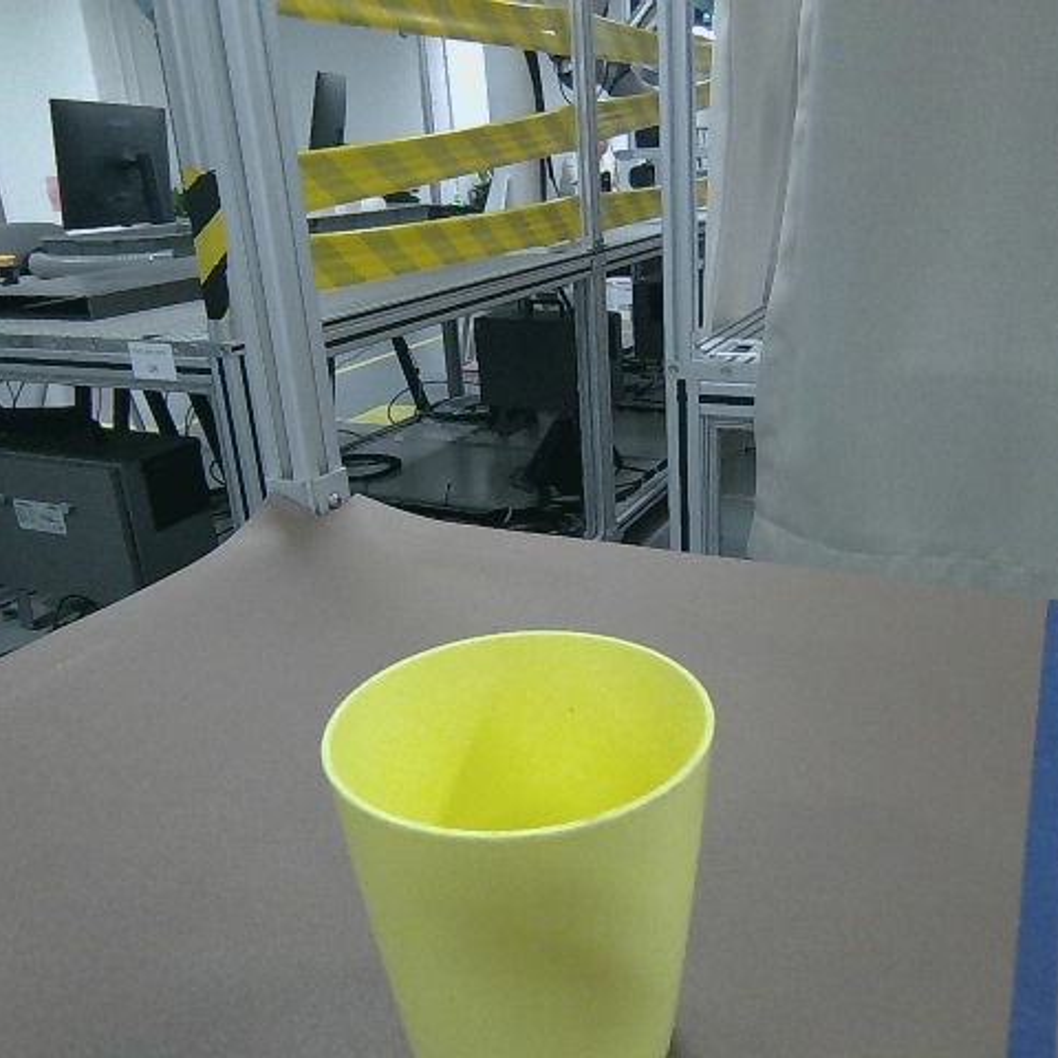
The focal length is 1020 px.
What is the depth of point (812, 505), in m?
1.065
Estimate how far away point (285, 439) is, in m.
0.604
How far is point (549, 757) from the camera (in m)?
0.242
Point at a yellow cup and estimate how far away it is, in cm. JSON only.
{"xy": [516, 772], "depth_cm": 24.3}
